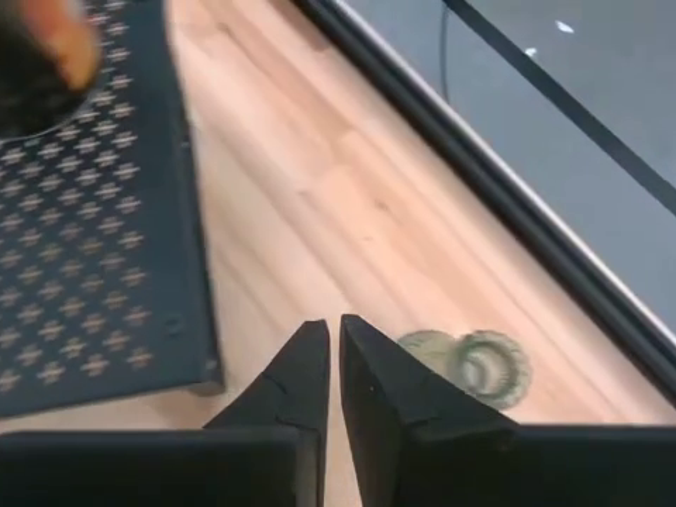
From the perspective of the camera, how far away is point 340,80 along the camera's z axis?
38.6 cm

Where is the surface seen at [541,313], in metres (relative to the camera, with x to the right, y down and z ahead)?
(0.143, 0.042, 0.337)

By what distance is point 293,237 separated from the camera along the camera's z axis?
0.334 meters

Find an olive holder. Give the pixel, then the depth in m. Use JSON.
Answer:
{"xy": [475, 365], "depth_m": 0.237}

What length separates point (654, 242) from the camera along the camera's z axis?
1344 millimetres

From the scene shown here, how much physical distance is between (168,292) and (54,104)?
95 millimetres

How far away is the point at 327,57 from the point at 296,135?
8.4 centimetres

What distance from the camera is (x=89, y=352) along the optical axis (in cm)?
16.1

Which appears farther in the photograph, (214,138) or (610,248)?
(610,248)

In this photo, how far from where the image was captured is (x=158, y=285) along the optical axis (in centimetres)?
17.2

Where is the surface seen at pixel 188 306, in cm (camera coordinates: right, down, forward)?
(-5.8, 2.0, 17.1)

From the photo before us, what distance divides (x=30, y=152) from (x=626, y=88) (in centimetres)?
176.6

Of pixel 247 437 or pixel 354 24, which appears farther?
pixel 354 24

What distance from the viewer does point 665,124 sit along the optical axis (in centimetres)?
149.9

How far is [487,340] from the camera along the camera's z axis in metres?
0.235

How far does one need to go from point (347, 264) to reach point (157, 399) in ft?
0.517

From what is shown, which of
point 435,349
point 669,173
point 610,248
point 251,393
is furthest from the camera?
point 669,173

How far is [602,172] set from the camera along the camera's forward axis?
4.619 feet
